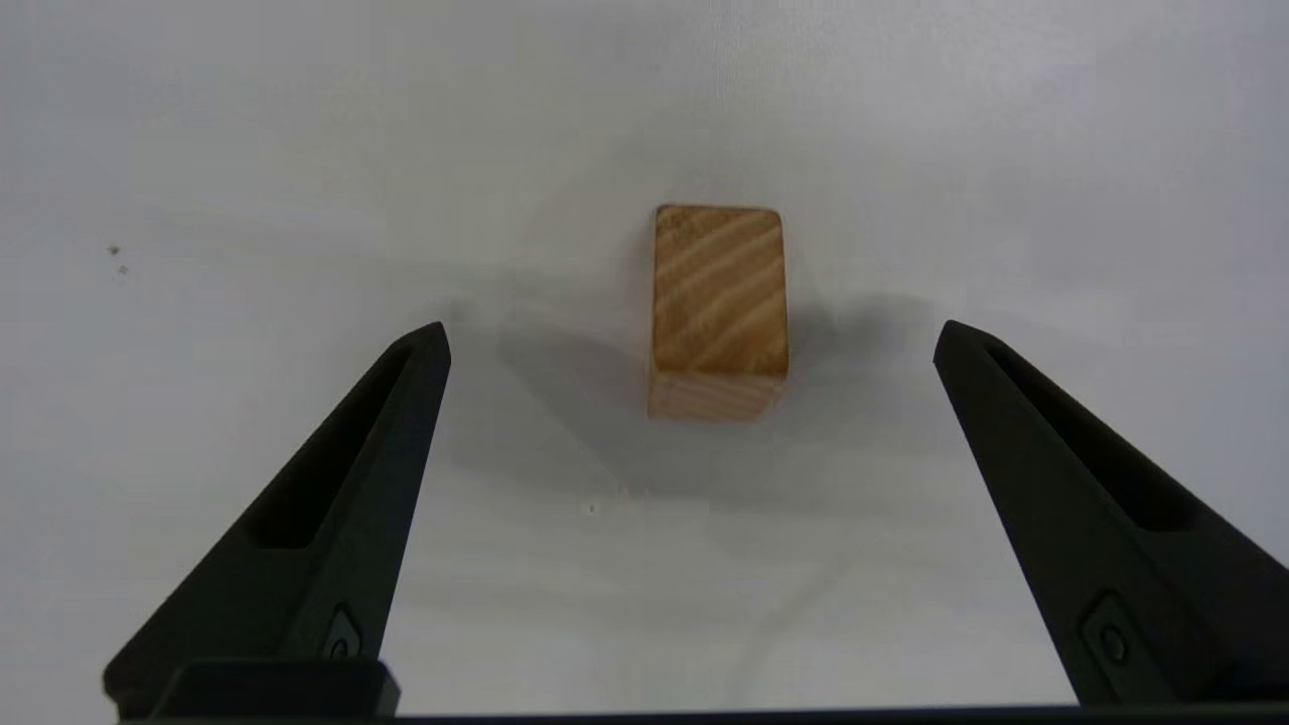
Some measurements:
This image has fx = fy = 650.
I'm wondering whether the triangular block is less wide than 1.2 centimetres.
No
